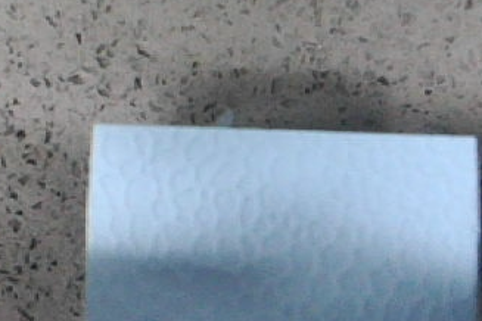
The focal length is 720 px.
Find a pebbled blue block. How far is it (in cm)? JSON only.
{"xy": [282, 279], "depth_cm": 10.8}
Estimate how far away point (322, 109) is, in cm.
17.4
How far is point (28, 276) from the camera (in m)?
0.169
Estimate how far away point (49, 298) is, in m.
0.168
